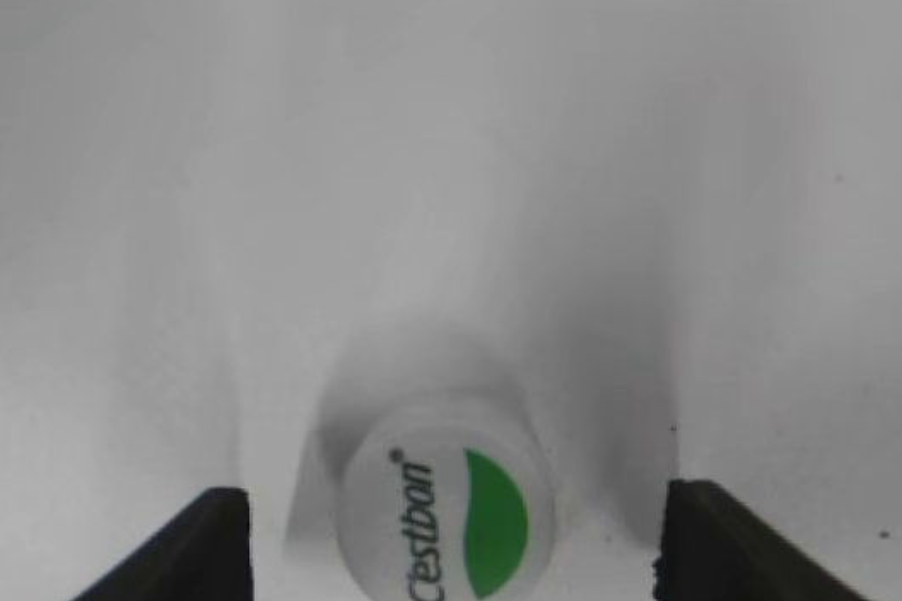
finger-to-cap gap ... 13 millimetres.
